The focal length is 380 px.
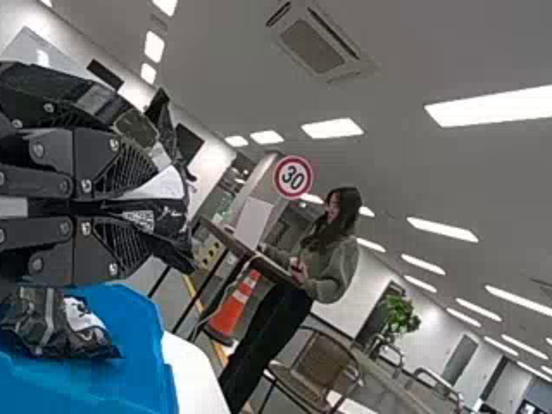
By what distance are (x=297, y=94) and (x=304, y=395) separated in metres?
3.07

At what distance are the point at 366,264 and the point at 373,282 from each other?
322mm

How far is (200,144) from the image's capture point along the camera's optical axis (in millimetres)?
6868

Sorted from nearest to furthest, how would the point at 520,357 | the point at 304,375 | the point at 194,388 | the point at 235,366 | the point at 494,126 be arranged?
the point at 194,388
the point at 235,366
the point at 304,375
the point at 494,126
the point at 520,357

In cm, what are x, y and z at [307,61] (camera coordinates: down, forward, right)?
(-139.0, 355.3, 30.4)

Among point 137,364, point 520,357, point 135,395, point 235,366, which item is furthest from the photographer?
point 520,357

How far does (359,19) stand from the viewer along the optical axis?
2.73m

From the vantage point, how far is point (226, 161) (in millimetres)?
6917

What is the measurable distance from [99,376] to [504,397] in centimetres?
713.4

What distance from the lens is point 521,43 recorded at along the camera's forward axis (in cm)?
213.2

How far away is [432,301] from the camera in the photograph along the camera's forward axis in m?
6.60

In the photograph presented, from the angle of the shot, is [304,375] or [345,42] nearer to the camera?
[304,375]

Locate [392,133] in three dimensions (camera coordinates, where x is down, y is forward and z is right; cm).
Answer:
(-73.7, 374.8, 116.7)

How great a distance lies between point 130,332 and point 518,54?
2567mm

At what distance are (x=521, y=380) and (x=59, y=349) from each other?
7345 millimetres

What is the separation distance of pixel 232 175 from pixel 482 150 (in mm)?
4527

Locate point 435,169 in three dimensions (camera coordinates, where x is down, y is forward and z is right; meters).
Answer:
(-0.384, 3.848, 1.644)

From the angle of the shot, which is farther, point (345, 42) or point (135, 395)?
point (345, 42)

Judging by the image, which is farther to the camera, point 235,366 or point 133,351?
point 235,366

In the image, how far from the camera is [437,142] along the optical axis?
3.44 metres

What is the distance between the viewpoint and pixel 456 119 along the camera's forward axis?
9.491ft

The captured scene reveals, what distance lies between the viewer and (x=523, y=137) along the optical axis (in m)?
2.76

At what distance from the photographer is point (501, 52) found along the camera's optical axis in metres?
2.26
